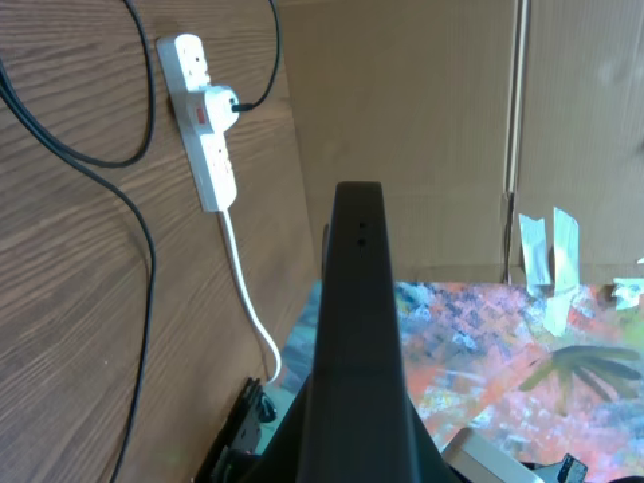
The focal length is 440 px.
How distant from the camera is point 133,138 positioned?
1.491 feet

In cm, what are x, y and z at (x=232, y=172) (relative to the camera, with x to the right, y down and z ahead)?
(-11.7, -9.2, 59.5)

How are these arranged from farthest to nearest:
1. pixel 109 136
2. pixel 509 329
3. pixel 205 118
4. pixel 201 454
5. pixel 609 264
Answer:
pixel 509 329 > pixel 609 264 > pixel 201 454 > pixel 205 118 > pixel 109 136

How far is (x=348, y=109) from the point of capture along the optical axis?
2.888ft

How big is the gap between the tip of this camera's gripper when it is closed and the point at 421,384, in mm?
1175

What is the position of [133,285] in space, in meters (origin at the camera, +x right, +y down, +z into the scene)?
(-0.187, 0.044, 0.453)

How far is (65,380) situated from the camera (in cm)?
37.3

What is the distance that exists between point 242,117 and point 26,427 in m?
0.485

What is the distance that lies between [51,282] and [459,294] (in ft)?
2.797

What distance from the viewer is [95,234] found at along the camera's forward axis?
16.00 inches

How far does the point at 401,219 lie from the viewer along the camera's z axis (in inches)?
37.79

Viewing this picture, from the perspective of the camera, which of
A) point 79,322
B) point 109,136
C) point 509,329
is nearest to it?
point 79,322

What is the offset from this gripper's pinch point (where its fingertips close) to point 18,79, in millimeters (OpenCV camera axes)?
(-229, -153, 243)

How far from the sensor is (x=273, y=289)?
79.9cm

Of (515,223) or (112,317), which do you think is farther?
(515,223)

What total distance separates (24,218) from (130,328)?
0.152m

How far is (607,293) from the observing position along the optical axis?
3.023 feet

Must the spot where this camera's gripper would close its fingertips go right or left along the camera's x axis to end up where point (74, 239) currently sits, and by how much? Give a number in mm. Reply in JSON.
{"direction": "left", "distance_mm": 215}

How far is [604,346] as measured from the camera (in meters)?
0.983

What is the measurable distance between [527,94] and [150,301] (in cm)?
73.1

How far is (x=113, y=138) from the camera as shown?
0.427m

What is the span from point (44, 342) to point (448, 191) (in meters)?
0.753

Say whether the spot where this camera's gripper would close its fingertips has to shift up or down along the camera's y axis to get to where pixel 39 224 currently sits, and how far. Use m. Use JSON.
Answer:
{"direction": "up", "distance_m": 0.047}

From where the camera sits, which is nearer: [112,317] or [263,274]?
[112,317]

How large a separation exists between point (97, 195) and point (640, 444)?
138.6 cm

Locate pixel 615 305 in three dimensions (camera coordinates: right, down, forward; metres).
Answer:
(0.667, 0.145, 0.930)
